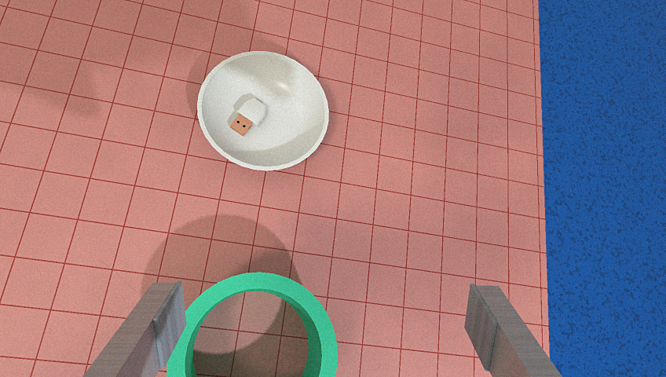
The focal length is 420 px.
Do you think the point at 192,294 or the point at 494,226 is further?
the point at 494,226

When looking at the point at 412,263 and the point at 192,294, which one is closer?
the point at 192,294

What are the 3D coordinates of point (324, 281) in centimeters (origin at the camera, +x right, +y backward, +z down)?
(-0.6, -30.6, 6.7)

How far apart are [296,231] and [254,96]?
10.9 cm

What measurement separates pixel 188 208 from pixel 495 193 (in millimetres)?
246

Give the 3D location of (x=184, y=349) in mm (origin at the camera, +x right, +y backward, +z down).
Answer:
(-81, -232, 88)

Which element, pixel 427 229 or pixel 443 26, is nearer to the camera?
pixel 427 229

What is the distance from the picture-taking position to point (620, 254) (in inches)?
52.07

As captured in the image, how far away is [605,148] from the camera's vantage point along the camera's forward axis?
1421 millimetres

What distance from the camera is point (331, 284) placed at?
30.7cm

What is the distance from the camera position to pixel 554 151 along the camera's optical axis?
4.498ft

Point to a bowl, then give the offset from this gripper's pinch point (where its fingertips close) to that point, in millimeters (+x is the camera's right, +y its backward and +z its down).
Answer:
(284, 112), offset (-35, -173, -102)

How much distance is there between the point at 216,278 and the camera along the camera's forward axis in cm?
29.1

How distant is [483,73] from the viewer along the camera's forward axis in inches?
15.26

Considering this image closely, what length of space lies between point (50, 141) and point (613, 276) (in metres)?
1.49

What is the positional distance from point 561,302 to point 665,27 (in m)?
1.22

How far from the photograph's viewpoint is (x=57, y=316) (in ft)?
0.87

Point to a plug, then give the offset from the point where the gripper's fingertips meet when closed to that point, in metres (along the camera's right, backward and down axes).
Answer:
[248, 115], offset (-0.060, -0.157, -0.097)

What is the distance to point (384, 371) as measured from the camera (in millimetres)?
299
